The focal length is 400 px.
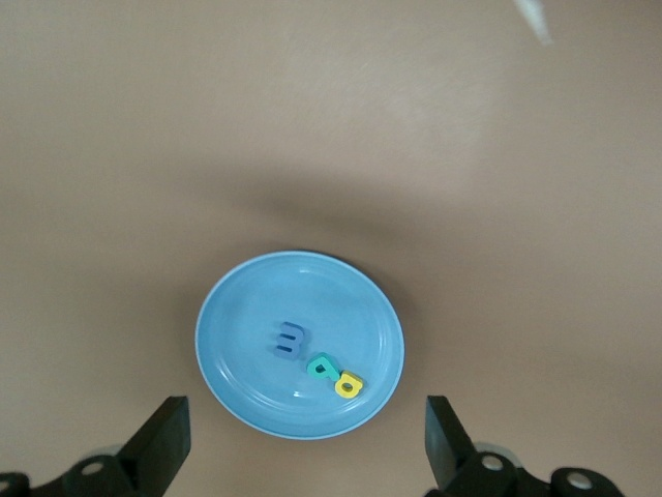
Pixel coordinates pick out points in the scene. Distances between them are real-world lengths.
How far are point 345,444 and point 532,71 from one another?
15.76 inches

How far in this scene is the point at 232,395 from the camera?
0.40 metres

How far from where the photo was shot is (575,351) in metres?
0.39

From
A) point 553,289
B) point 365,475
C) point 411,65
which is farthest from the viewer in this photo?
point 365,475

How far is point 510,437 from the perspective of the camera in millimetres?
419

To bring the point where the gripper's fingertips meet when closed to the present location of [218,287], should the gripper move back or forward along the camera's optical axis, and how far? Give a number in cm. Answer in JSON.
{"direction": "forward", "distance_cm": 20.0}

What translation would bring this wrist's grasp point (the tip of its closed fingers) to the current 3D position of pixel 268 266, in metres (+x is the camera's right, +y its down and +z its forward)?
(-0.051, -0.050, 0.208)

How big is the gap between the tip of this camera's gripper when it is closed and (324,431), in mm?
261

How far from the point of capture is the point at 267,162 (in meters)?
0.35

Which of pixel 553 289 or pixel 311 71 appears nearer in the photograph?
pixel 311 71

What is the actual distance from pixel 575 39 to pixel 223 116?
29.3cm

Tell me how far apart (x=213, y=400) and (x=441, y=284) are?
10.56 inches

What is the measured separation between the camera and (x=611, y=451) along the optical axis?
41.6 centimetres

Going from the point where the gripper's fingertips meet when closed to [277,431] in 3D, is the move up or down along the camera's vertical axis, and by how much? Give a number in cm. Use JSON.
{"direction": "down", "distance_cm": 11.7}

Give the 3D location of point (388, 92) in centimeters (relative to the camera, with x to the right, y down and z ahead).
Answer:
(4.5, -13.4, 33.4)

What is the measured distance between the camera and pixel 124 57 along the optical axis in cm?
33.8

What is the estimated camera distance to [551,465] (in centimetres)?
42.6

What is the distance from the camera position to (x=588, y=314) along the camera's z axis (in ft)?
1.24

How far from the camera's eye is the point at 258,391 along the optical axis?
0.41 metres

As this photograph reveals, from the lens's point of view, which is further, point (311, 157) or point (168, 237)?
point (168, 237)

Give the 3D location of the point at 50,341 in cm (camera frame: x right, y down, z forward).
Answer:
(-30.0, 9.3, 42.0)

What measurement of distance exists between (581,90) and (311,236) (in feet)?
0.84

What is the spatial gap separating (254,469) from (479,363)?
0.28m

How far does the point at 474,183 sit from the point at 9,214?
437 millimetres

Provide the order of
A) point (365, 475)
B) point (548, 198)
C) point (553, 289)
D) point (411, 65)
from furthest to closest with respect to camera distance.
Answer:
1. point (365, 475)
2. point (553, 289)
3. point (548, 198)
4. point (411, 65)

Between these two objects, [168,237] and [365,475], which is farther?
[365,475]

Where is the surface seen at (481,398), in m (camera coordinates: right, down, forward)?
(0.151, 0.148, 0.408)
